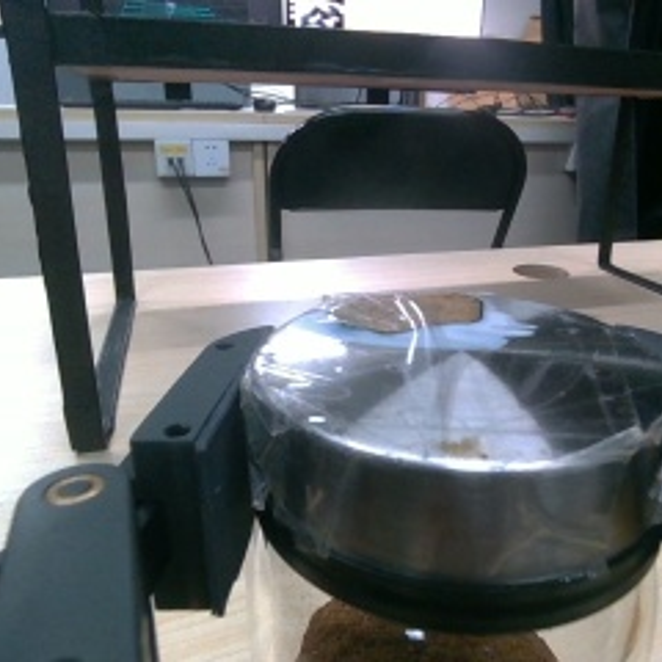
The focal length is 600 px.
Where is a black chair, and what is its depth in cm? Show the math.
Location: (395, 177)
Opposite edges: (266, 186), (525, 170)
Size in the image = √((525 − 266)² + (186 − 170)²) = 259 px
True size ≈ 42.7 cm
Depth = focal length × true size ÷ size in the image = 600 × 42.7 ÷ 259 = 98.9 cm
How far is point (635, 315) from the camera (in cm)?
43.4
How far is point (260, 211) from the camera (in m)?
1.54
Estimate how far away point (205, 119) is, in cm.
142.0
